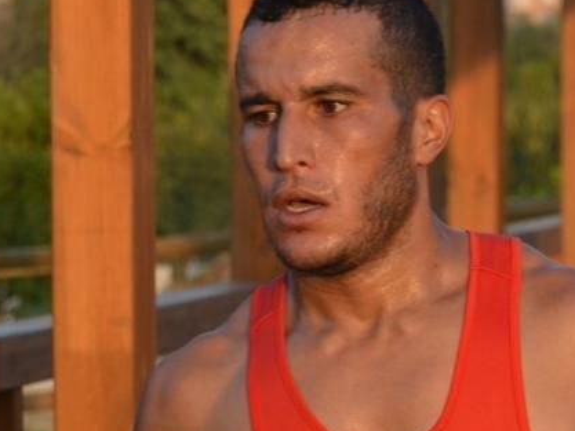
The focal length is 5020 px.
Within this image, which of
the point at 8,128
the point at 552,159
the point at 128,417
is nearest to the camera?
the point at 128,417

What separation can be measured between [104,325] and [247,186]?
164 cm

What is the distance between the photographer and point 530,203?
70.8 ft

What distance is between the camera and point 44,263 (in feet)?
83.5

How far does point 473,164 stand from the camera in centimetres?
1113

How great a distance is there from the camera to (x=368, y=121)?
4782 mm

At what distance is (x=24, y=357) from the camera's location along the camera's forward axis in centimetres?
786

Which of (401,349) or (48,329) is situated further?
(48,329)

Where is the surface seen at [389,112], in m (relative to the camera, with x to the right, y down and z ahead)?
(0.10, -0.10, 4.82)

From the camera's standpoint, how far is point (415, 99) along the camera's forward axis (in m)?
4.89

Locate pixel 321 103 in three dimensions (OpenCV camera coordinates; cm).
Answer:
(3, -11, 479)

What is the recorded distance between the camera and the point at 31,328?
26.2 feet

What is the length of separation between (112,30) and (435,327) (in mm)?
2458

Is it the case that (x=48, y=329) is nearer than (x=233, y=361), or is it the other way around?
(x=233, y=361)

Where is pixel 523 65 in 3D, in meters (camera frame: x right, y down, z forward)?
(3.22, -2.05, 68.52)

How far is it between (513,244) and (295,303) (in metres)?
0.27

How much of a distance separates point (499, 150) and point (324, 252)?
6.38 meters

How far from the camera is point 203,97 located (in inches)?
2302

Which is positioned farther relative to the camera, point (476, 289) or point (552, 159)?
point (552, 159)

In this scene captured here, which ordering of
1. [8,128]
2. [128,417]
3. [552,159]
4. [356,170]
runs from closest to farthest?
[356,170] → [128,417] → [8,128] → [552,159]

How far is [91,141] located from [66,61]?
122 millimetres

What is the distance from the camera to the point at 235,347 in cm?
510

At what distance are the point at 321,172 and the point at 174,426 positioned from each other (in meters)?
0.48
